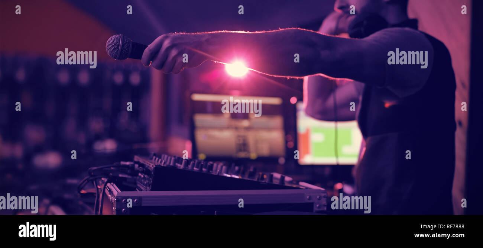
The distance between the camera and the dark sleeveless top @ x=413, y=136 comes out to 1077mm.
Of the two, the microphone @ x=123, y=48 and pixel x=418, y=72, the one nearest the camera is the microphone @ x=123, y=48.
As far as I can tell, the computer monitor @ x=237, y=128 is 2024mm from the camera.
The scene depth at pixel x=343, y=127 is 1888mm.
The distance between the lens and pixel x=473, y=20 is 1399mm.
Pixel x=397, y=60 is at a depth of 942mm.
